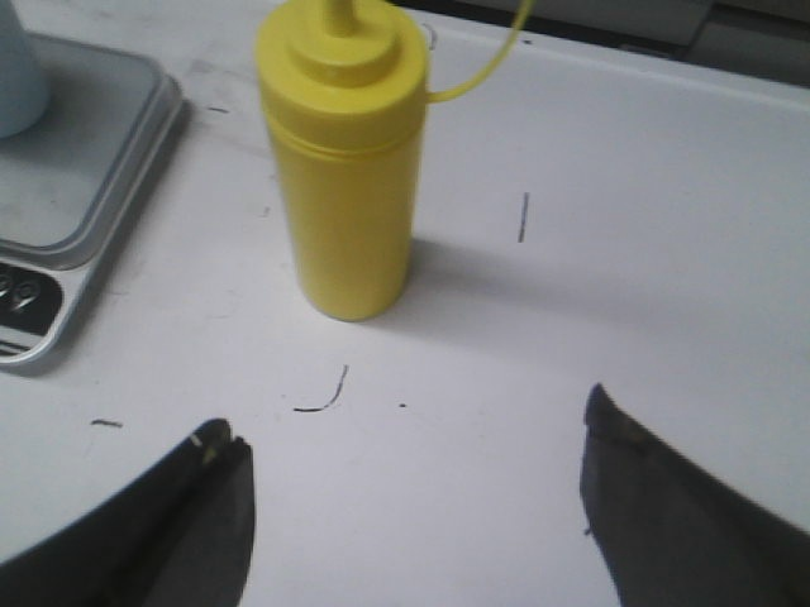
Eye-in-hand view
the bottle seen at (342, 63) depth along approach from the jaw tips: 12.2 cm
shift to point the jaws at the bottle seen at (342, 63): 2.3 cm to the left, then 6.8 cm up
